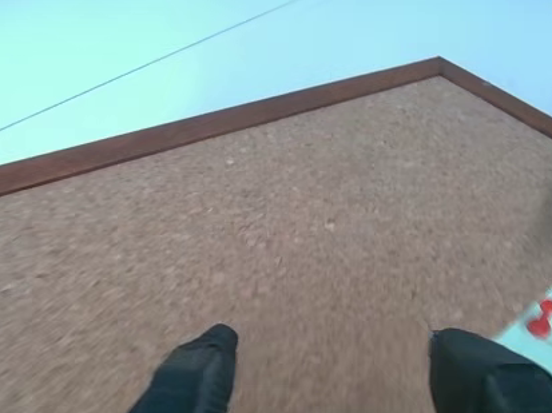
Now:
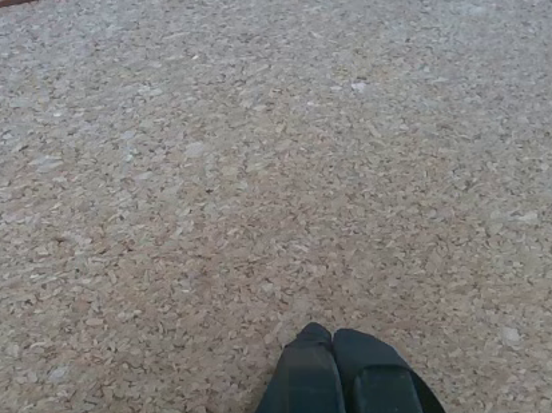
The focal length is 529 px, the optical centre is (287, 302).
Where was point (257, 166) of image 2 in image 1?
[264, 288]
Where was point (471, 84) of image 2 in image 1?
[409, 221]
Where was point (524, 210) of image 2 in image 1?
[454, 311]
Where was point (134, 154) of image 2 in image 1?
[176, 284]
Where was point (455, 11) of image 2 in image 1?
[393, 166]
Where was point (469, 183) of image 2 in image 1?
[414, 293]
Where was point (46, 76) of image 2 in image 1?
[104, 229]
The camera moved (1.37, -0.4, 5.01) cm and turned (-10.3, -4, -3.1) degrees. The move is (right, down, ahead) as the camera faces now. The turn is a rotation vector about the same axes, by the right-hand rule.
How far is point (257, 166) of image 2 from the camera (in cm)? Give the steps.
Same point in image 1: (264, 288)
Lens distortion: small
Without the rotation = (264, 288) rotated by (10.3, 4, 3.1) degrees = (304, 191)
Parallax in x = 304 − 257 = 47 px
Pixels from centre = 304 − 287 = 17 px
Depth = (focal length × move right − pixels from centre × move ahead) / parallax = (529 × 1.37 − 17 × 5.01) / 47 = (724.73 − 85.17) / 47 = 639.56 / 47 = 13.6 cm
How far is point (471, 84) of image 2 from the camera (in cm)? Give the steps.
Same point in image 1: (409, 221)
Lens distortion: small
Without the rotation = (409, 221) rotated by (10.3, 4, 3.1) degrees = (462, 126)
Parallax in y = 126 − 84 = 42 px
Pixels from centre = 126 − 302 = -176 px
Depth = (focal length × move down − pixels from centre × move ahead) / parallax = (529 × (-0.4) − (-176) × 5.01) / 42 = (-211.6 − (-881.76)) / 42 = 670.16 / 42 = 16.0 cm
